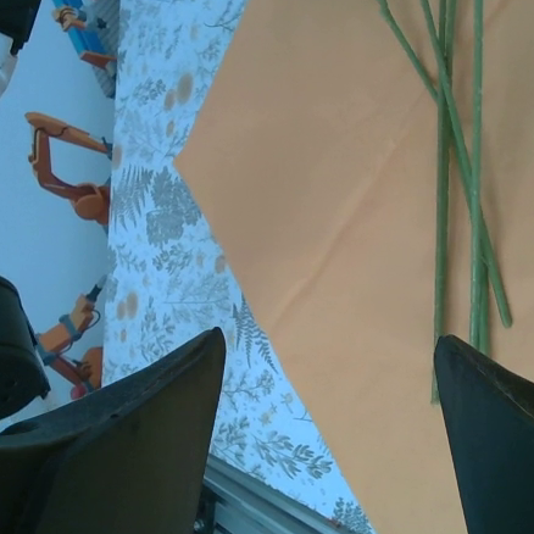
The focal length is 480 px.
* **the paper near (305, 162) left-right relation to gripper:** left
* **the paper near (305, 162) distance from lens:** 0.429m
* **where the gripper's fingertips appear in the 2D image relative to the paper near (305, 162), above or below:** below
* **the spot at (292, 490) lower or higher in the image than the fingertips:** lower
